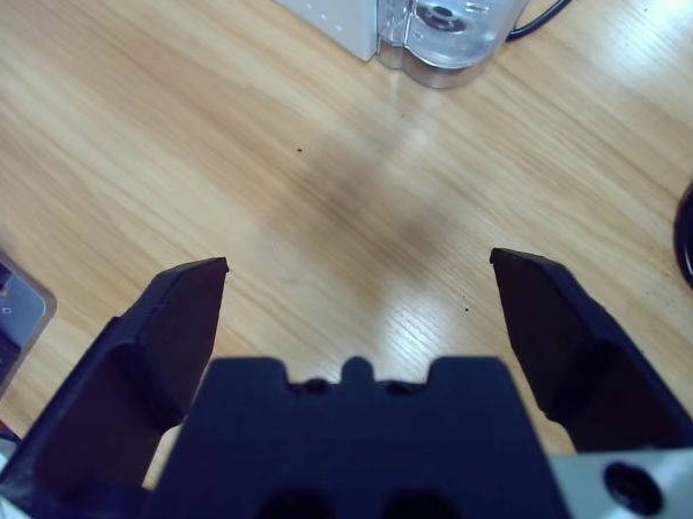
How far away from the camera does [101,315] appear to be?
0.253m

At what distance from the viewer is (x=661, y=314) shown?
0.222 metres

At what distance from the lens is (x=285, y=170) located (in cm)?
24.6

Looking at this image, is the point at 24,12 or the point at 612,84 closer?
the point at 612,84

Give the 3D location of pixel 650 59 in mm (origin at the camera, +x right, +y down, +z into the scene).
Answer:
(208, -137, 228)

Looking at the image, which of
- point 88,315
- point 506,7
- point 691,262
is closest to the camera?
point 506,7

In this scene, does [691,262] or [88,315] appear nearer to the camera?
[691,262]

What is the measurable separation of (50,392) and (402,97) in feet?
1.108

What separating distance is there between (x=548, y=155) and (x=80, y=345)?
36.0cm

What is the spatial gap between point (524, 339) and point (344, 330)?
15.5 cm

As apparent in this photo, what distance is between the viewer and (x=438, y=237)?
23.6 centimetres

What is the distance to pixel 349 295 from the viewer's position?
240 mm

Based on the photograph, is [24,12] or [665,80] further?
[24,12]

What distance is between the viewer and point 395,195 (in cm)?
24.0

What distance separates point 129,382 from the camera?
7.3 cm

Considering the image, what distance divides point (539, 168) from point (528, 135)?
0.024 meters

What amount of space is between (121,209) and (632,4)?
1.272 feet

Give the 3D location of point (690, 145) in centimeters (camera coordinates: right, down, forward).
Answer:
(23.4, -7.8, 22.4)

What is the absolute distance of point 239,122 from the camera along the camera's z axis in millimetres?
250

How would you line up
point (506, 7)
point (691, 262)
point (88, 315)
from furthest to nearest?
1. point (88, 315)
2. point (691, 262)
3. point (506, 7)

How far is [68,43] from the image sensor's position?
10.31 inches

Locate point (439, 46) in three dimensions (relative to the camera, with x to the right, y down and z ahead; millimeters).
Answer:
(53, -121, 200)

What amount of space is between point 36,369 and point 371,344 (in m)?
0.254
